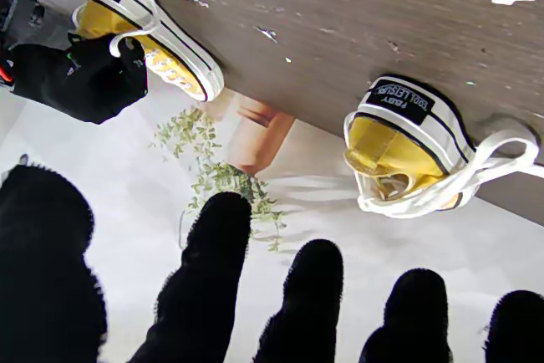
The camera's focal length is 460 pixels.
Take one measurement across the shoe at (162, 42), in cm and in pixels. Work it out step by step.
True size ~ 16.9 cm
Opposite edges: (87, 0), (223, 77)
Size in pixels = sqrt((223 - 87)**2 + (77 - 0)**2) = 156 px
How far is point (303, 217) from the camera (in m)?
0.639
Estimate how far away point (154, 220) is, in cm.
74.7
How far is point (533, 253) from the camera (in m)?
0.522
